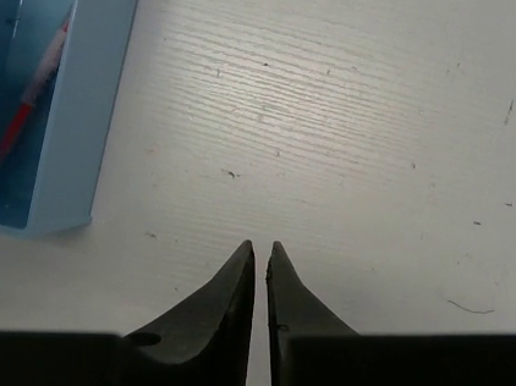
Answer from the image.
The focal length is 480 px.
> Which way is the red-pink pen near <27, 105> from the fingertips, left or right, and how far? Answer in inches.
left: 5.9 inches
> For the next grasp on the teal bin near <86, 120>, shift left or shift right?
left
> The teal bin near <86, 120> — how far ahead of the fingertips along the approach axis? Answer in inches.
4.5 inches
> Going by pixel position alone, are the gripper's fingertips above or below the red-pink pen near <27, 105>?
below
